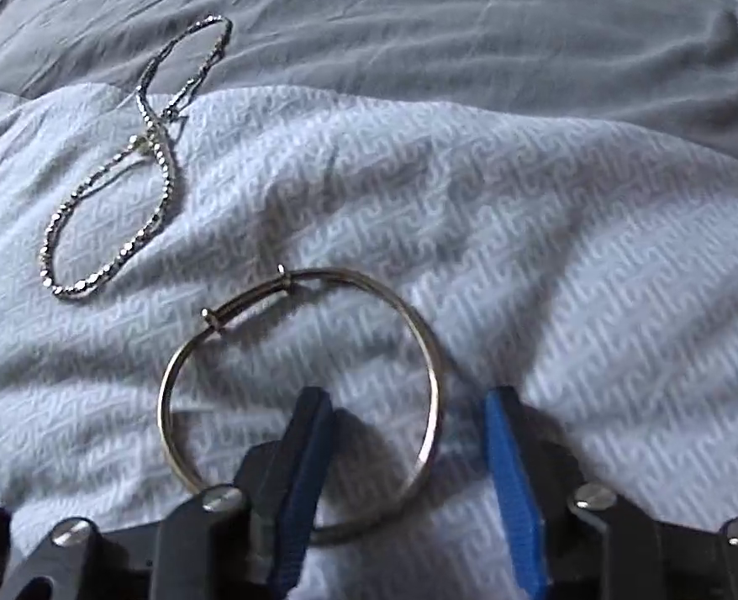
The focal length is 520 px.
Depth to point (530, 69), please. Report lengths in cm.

16.3

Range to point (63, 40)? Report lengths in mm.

264

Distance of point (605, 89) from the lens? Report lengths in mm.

152

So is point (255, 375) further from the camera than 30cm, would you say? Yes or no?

No

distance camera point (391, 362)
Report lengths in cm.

11.7

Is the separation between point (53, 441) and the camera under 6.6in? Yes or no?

Yes

